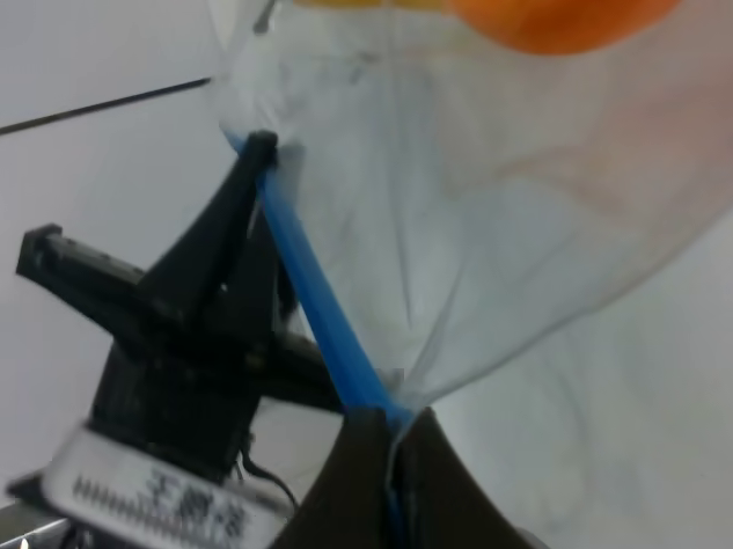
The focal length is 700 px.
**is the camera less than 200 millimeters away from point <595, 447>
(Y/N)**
N

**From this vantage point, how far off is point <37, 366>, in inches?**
27.5 inches

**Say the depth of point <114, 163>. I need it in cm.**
65.9 centimeters

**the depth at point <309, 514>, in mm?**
84 millimeters

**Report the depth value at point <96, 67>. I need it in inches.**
24.8 inches

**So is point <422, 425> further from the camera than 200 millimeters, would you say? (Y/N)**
N

